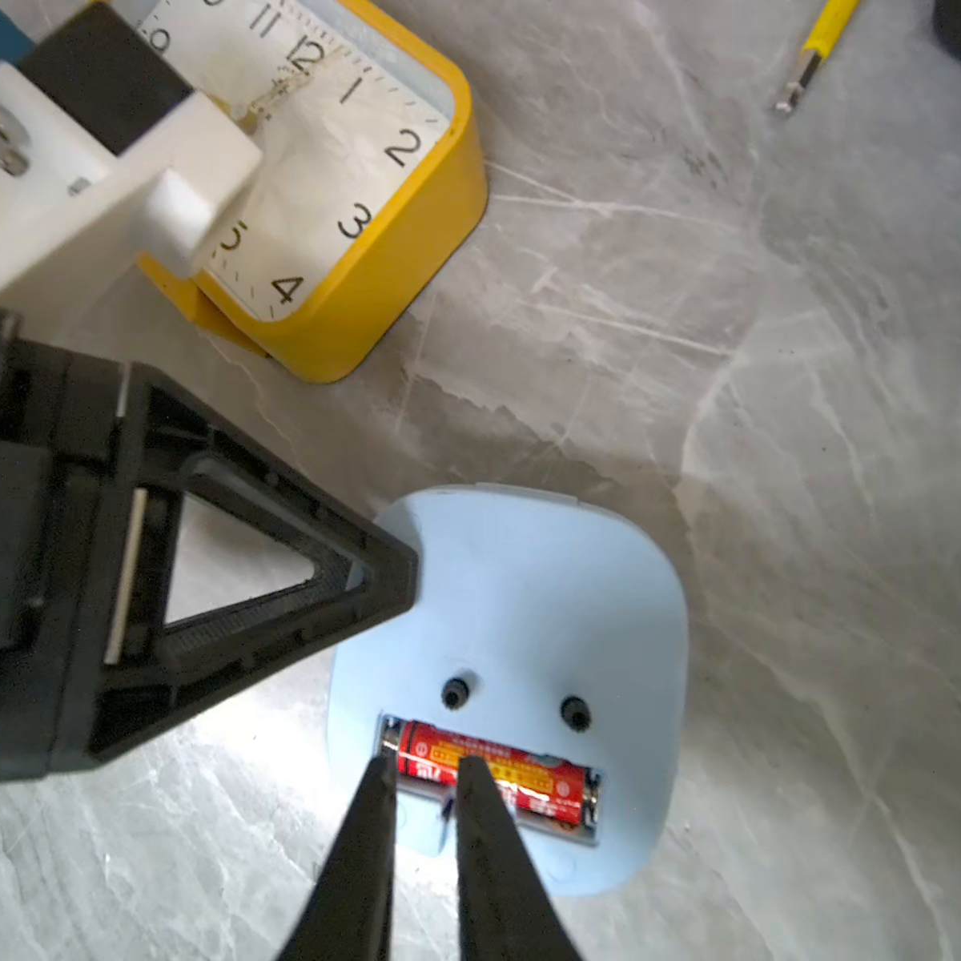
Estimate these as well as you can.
To grasp the yellow square clock at (352, 105), the jaws have to slide left.
To bring the tool in line with the battery at (549, 789), nudge it right.
In the camera picture, the vertical way to aim at the battery at (549, 789) is down.
From the wrist cam's viewpoint, getting the tool on the yellow square clock at (352, 105) means going up.
